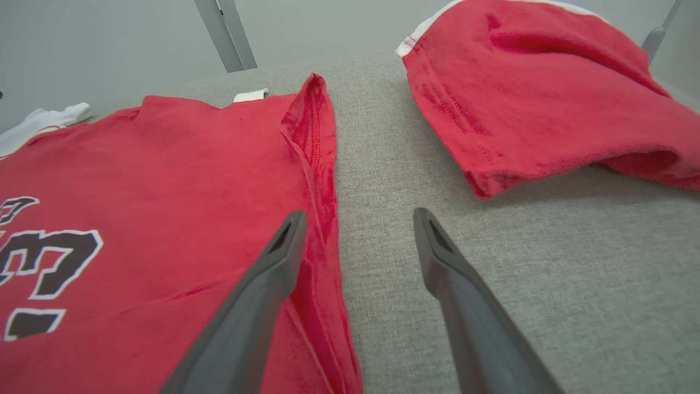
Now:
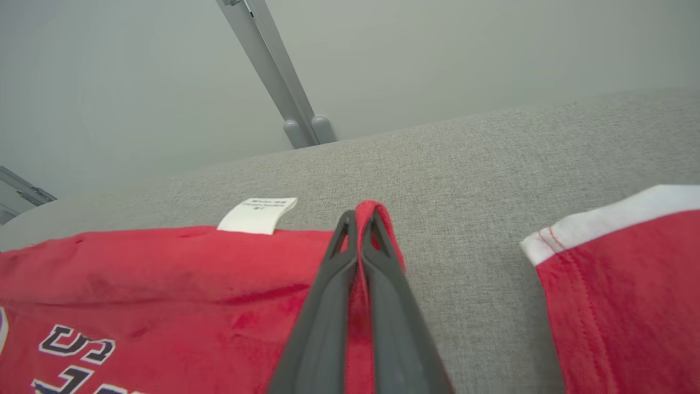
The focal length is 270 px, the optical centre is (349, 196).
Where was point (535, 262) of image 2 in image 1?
[402, 56]
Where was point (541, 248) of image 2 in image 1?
[405, 48]
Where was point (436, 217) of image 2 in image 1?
[350, 73]
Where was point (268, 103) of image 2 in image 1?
[218, 62]
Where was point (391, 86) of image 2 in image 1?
[330, 51]
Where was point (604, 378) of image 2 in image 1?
[429, 74]
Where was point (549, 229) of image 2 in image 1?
[409, 36]
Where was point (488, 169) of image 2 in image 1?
[388, 54]
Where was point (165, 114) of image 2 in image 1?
[111, 69]
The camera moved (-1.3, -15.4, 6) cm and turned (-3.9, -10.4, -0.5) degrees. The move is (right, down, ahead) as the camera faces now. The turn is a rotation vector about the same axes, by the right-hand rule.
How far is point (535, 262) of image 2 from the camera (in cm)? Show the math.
Same point in image 1: (402, 56)
Lens distortion: small
With the camera's turn undone = (402, 56) rotated by (3.9, 10.4, 0.5) degrees = (460, 24)
Disparity in y = 24 - 262 = -238 px
Pixels from centre = 24 - 196 = -172 px
Depth = (focal length * move down - pixels from centre * move ahead) / disparity = (270 * (-15.4) - (-172) * 6) / (-238) = (-4158 - (-1032)) / (-238) = -3126 / (-238) = 13.1 cm
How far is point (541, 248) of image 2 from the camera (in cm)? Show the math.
Same point in image 1: (405, 48)
Lens distortion: small
With the camera's turn undone = (405, 48) rotated by (3.9, 10.4, 0.5) degrees = (464, 14)
Disparity in y = 14 - 248 = -234 px
Pixels from centre = 14 - 196 = -182 px
Depth = (focal length * move down - pixels from centre * move ahead) / disparity = (270 * (-15.4) - (-182) * 6) / (-234) = (-4158 - (-1092)) / (-234) = -3066 / (-234) = 13.1 cm
